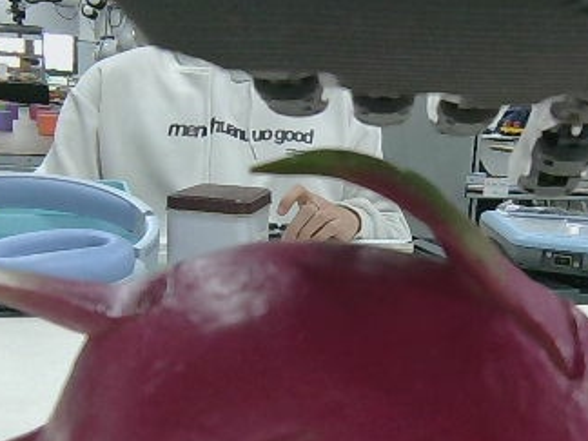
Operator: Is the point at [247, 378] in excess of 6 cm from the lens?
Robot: yep
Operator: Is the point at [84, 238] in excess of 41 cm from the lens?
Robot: yep
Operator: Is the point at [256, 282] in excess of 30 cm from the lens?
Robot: nope
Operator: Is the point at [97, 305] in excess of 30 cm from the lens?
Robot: nope
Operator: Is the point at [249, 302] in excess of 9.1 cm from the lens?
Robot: yep
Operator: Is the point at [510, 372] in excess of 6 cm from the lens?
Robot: yep
